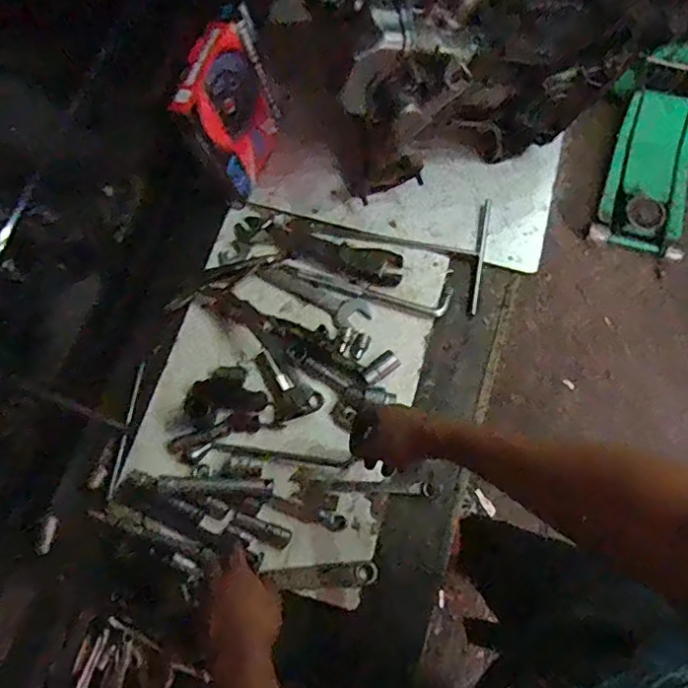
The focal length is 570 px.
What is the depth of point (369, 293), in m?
0.86
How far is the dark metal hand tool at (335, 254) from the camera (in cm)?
88.2
